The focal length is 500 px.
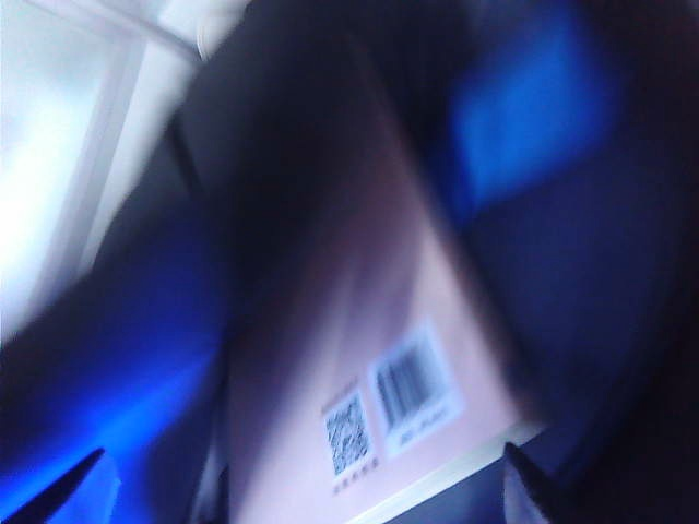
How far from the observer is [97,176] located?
67.0 cm

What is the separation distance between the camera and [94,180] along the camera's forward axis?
66.7 cm

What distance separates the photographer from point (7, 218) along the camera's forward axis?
0.599 metres

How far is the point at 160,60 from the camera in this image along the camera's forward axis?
684mm

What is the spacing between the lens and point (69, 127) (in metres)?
0.630

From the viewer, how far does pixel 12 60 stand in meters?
0.588

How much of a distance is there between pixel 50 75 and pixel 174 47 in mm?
156

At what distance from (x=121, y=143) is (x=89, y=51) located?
119 millimetres

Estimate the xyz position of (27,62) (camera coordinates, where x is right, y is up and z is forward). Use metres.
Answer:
(-0.396, 0.239, 0.599)

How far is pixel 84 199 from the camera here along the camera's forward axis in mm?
660

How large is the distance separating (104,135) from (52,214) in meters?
0.124

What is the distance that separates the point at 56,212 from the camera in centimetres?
63.6

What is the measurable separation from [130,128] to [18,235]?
200 millimetres

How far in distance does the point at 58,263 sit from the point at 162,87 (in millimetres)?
275

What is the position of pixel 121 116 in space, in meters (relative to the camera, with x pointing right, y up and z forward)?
(-0.318, 0.196, 0.679)

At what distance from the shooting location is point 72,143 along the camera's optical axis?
0.634 meters

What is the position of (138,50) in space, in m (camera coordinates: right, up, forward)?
(-0.294, 0.283, 0.674)

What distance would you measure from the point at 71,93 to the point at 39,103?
0.128 ft
